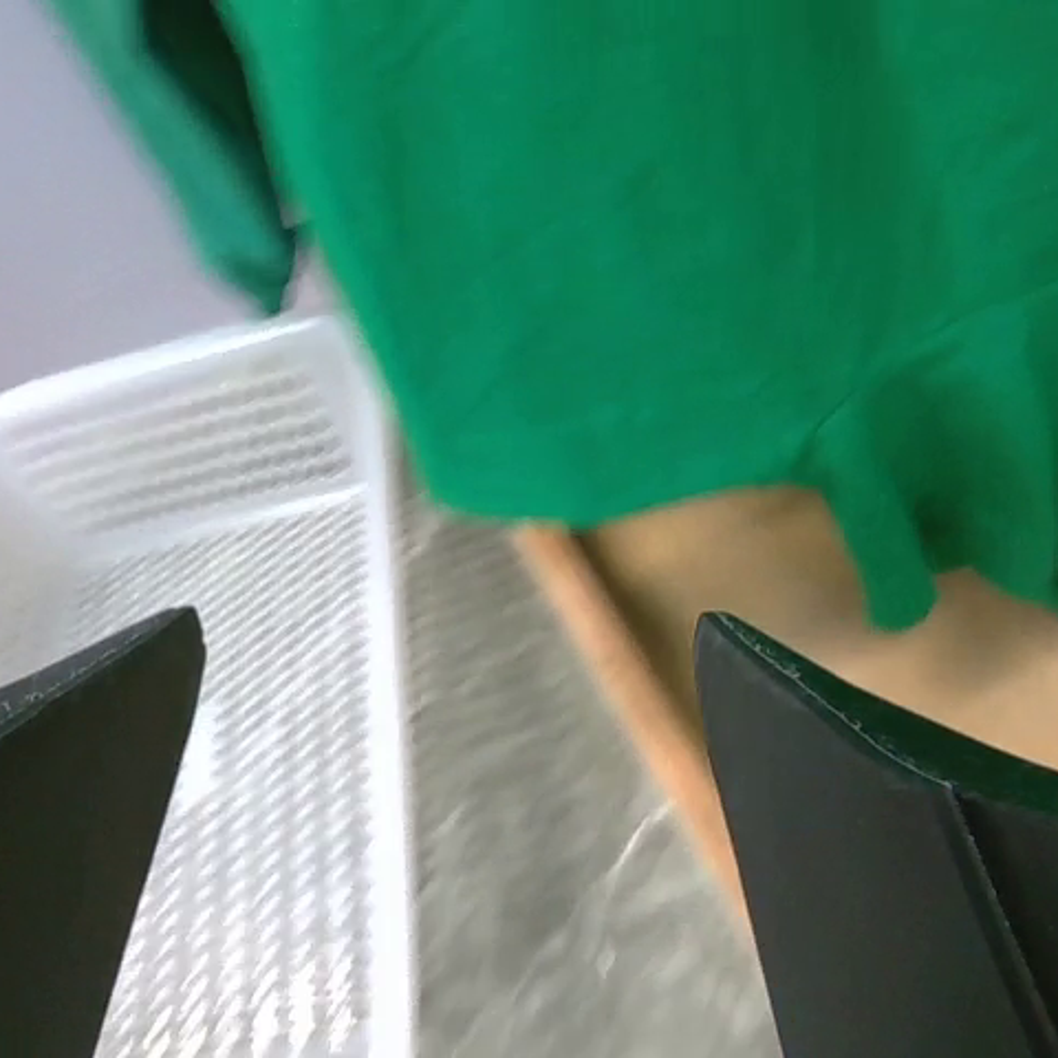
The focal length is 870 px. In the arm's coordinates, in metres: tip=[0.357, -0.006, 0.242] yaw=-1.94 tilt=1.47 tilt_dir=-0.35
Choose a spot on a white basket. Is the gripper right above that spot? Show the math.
White basket: at (208, 472)
Spot straight below the gripper: (626, 901)
Error right in the image ≈ -0.199 m
Error up in the image ≈ 0.219 m
Image right, in the arm's axes = (cos(yaw), sin(yaw)) = (cos(-1.94), sin(-1.94)) = (-0.361, -0.933)
Image up, in the arm's axes = (-sin(yaw), cos(yaw)) = (0.933, -0.361)
Move = error right × image right + error up × image up = -0.199 × (-0.361, -0.933) + 0.219 × (0.933, -0.361) = (0.276, 0.107) m
New position = tip + move = (0.357, -0.006) + (0.276, 0.107) = (0.633, 0.101) m
Distance to move = √(0.276² + 0.107²) = 0.296 m
Lined up (within 0.02 m)? 0.296 ≥ 0.02, so no
